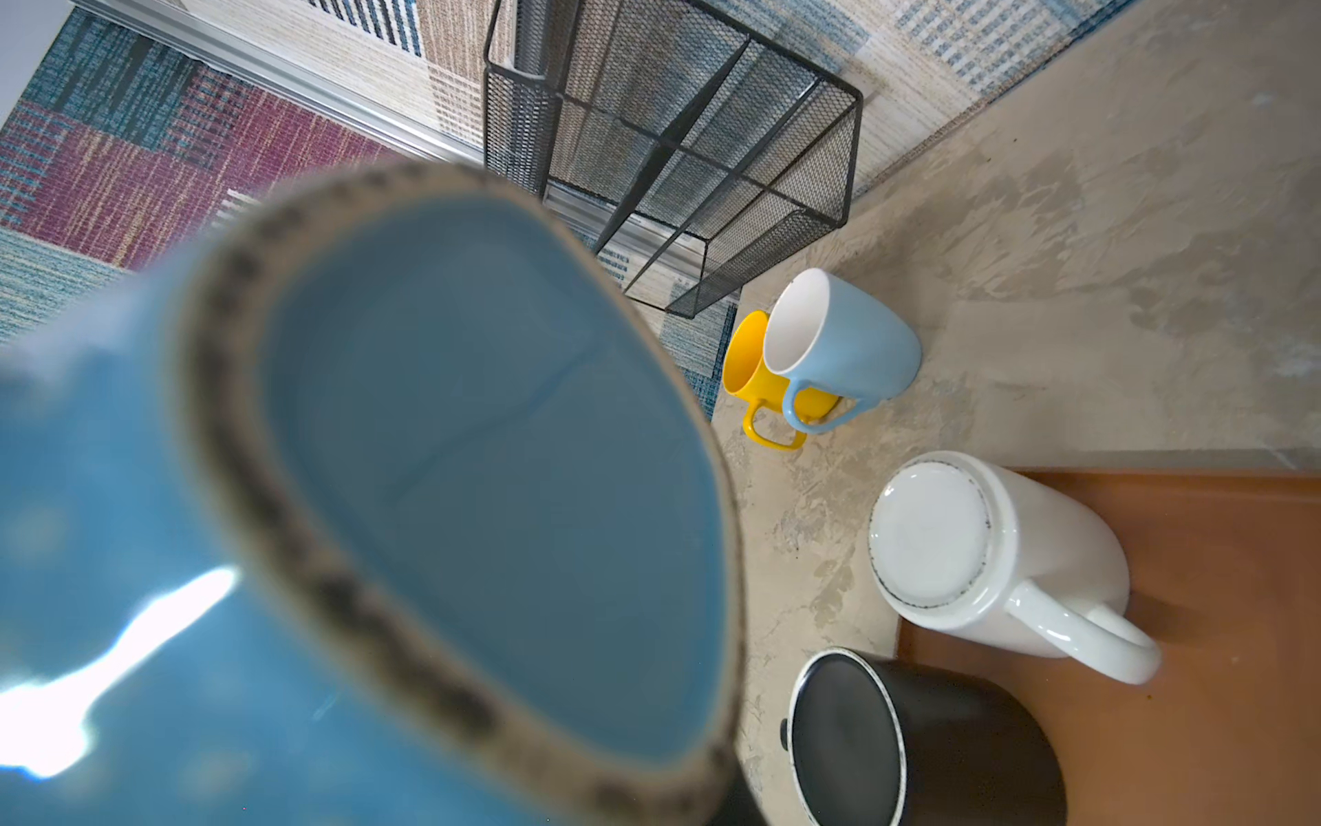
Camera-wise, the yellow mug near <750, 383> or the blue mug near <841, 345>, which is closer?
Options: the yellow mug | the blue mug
the blue mug
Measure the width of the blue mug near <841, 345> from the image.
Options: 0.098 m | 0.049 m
0.098 m
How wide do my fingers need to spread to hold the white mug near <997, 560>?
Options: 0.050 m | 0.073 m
0.073 m
